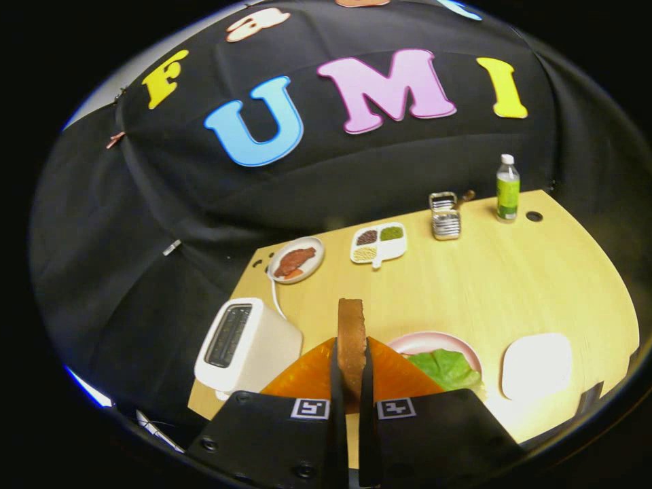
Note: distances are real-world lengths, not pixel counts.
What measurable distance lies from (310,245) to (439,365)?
22.82 inches

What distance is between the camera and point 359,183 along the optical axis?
684mm

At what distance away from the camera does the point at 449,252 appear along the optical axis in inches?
18.76

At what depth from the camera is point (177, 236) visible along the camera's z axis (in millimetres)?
917

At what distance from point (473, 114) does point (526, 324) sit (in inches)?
25.74

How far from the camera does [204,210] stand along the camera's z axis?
85.6 cm

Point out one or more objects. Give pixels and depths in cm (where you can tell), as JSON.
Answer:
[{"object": "leafy greens", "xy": [447, 367], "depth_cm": 24.5}, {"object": "white tray", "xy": [536, 365]}, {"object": "toaster", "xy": [248, 346], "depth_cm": 29.9}, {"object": "metal rack", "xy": [445, 216], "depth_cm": 51.6}, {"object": "table", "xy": [513, 286], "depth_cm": 32.1}, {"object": "pink plate", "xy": [420, 341], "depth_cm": 32.5}]

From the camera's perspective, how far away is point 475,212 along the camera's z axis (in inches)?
21.43

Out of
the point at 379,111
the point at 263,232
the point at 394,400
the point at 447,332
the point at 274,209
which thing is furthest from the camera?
the point at 263,232

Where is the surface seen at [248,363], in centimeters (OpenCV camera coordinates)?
(-12.6, 20.4, 28.0)

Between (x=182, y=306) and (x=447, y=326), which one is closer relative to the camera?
(x=447, y=326)

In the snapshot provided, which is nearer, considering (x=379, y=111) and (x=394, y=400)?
(x=394, y=400)

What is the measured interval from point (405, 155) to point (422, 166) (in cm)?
6.9

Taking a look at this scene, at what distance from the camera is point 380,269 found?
0.53 m

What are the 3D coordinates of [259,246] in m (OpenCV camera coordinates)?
(-0.299, 0.010, 0.963)

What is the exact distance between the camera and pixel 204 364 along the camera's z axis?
285 mm

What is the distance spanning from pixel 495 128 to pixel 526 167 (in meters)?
0.22

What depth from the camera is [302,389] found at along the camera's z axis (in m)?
0.08
